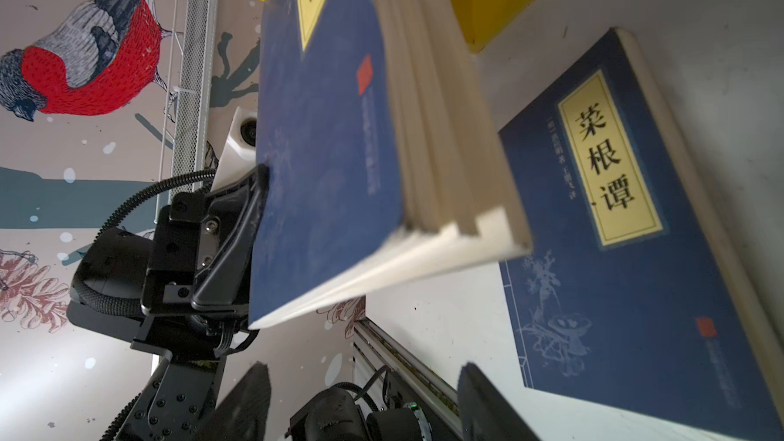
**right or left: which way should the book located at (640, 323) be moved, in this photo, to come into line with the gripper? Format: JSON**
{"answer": "left"}

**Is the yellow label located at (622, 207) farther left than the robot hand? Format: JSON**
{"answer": false}

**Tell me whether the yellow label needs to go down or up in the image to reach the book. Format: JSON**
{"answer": "down"}

